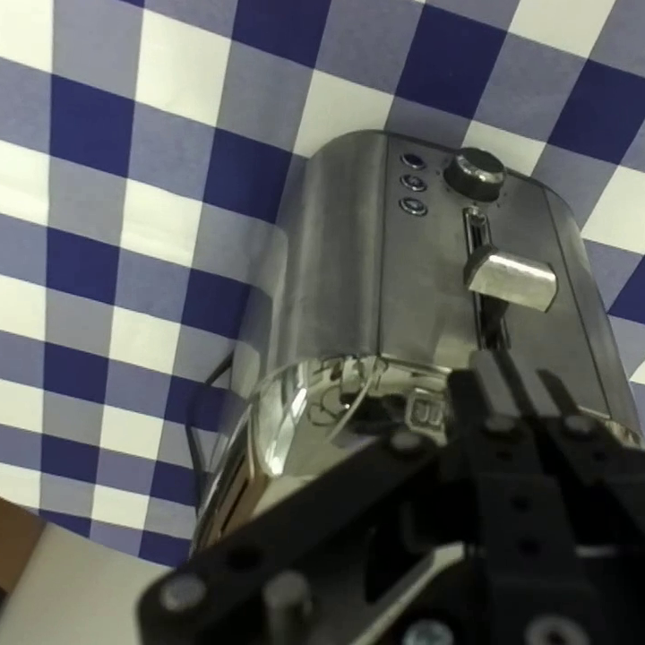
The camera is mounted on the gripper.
<question>How much jaw opening does the knob require? (in centimeters)</question>
<answer>about 2.4 cm</answer>
<question>Which of the knob and the lever is at the front, depth-wise?</question>
<answer>the lever</answer>
<question>how far is it the knob at column 477, row 175 to the lever at column 512, row 279
(in centimeters)</question>
<answer>about 8.4 cm</answer>
